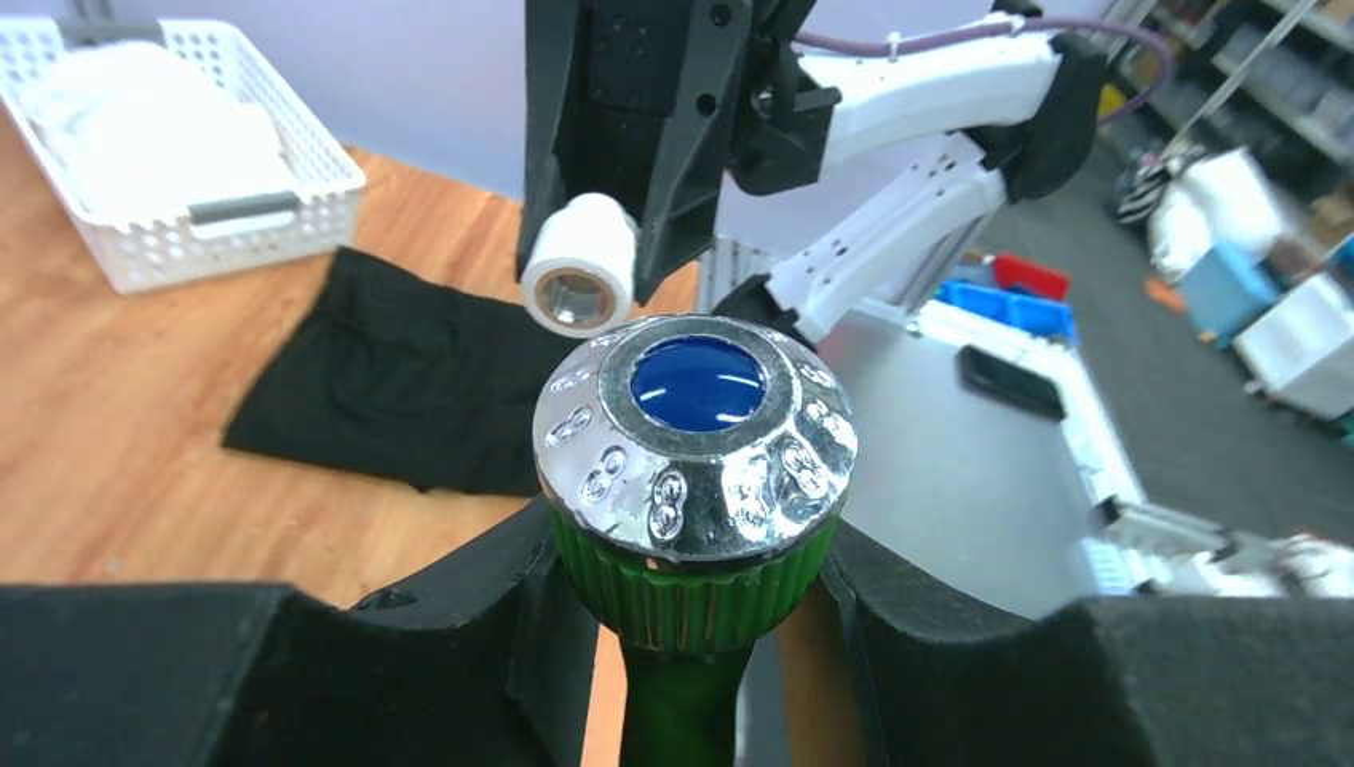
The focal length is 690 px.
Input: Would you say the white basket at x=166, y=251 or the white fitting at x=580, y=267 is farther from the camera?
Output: the white basket
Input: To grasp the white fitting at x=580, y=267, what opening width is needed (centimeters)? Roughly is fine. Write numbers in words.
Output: three centimetres
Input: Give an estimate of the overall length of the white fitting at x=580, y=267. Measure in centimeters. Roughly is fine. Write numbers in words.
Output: five centimetres
